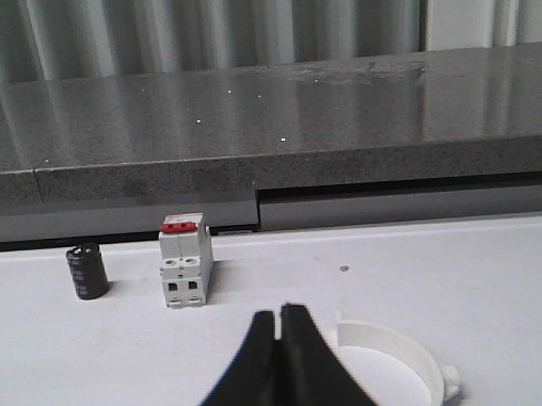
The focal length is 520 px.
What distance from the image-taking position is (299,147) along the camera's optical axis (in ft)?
1.840

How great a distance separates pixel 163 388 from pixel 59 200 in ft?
0.894

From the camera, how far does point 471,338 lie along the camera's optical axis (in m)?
0.407

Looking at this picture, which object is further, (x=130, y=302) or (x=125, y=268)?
(x=125, y=268)

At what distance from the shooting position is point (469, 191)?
58.6 cm

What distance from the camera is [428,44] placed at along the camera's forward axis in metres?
1.026

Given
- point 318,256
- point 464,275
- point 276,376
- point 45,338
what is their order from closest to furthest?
point 276,376 < point 45,338 < point 464,275 < point 318,256

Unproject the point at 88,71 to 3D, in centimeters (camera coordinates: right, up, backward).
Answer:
(-37.9, 27.1, -109.8)

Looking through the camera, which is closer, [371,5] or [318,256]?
[318,256]

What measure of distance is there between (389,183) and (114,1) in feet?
2.349

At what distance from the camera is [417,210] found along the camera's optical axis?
0.596 m

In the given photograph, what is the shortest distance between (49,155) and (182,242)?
23.7 centimetres

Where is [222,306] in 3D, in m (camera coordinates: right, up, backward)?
(-0.044, -0.093, -0.471)

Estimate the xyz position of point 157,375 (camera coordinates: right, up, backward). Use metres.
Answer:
(-0.085, -0.130, -0.396)

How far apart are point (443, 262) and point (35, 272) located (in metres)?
0.417

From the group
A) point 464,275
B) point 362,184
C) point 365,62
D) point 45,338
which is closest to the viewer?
point 45,338

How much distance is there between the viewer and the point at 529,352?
38.7 centimetres

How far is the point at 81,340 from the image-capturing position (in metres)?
0.444

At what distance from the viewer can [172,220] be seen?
0.485m

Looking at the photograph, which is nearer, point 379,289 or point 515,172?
point 379,289

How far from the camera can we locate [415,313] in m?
0.439

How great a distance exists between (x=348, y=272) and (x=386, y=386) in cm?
15.2

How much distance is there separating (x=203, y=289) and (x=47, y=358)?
13.5 cm
